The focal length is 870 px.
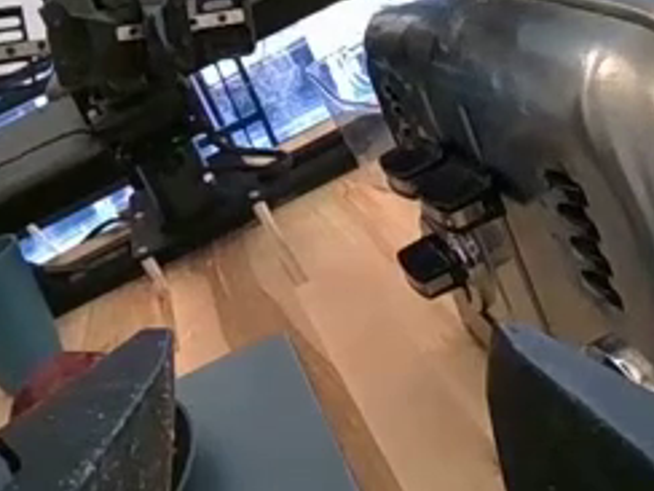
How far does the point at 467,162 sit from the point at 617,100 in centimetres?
9.6

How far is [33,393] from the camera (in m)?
0.423

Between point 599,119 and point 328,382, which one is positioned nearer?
point 599,119

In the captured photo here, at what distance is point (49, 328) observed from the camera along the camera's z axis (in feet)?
2.104

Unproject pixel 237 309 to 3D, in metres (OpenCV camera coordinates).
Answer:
(-0.064, 0.045, 0.608)

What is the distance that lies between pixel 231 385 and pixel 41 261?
0.402 metres

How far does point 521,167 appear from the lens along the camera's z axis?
25.2 cm

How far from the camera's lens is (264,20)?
1.101 metres

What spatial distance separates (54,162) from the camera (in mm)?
1025

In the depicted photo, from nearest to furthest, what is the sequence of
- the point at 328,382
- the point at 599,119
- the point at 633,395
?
the point at 633,395
the point at 599,119
the point at 328,382

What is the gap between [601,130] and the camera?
203 mm

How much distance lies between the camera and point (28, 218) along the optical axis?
40.04 inches

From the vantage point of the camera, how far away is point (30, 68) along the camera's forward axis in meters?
0.560

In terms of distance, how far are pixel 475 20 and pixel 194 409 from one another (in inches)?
12.40

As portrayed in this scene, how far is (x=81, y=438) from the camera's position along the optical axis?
73 millimetres

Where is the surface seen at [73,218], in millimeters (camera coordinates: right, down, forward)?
(-301, -32, 1007)

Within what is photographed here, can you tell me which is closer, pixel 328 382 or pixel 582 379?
pixel 582 379

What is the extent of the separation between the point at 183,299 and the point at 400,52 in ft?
1.254

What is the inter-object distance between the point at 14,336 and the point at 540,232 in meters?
0.459

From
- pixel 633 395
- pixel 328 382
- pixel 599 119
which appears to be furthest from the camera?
pixel 328 382

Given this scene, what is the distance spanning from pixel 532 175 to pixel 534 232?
0.088ft

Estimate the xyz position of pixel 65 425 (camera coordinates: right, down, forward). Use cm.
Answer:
(-2.3, 1.6, 7.6)
